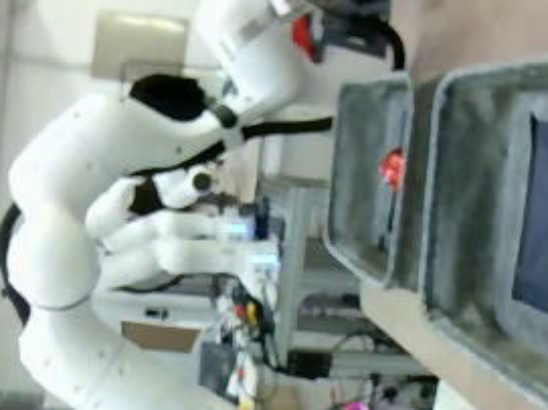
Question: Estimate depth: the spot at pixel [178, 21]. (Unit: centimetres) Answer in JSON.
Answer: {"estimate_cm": 564}

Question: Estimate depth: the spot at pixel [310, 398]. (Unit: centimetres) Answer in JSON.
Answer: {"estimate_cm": 263}

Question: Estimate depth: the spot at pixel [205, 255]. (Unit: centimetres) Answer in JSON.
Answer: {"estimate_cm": 245}

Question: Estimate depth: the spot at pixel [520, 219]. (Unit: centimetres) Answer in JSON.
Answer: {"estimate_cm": 62}

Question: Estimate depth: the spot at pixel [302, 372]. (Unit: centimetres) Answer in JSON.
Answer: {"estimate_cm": 252}

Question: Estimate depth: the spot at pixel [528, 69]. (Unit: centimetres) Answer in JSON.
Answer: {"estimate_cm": 50}

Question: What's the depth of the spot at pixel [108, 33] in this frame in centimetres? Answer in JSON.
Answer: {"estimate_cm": 555}

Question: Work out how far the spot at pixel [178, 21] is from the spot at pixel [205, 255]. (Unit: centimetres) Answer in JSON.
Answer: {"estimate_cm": 361}

